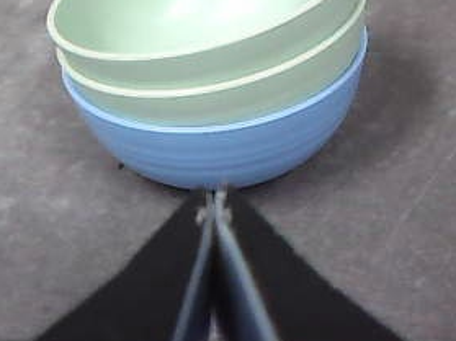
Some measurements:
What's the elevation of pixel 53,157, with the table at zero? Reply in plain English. Its height is 0.0 centimeters.
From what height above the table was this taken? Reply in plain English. The camera is at 21.8 centimeters.
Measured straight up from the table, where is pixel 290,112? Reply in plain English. Its height is 5.2 centimeters.
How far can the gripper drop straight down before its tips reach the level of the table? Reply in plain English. The tips are 12.6 centimeters up.
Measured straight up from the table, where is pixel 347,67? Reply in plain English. Its height is 5.5 centimeters.
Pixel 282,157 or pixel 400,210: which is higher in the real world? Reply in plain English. Pixel 282,157 is higher.
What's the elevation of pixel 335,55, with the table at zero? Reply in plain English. It's 6.7 centimeters up.
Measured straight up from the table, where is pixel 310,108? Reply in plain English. Its height is 5.0 centimeters.
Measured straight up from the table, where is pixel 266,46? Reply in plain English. Its height is 8.3 centimeters.
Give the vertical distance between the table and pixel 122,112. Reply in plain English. Its height is 5.7 centimeters.
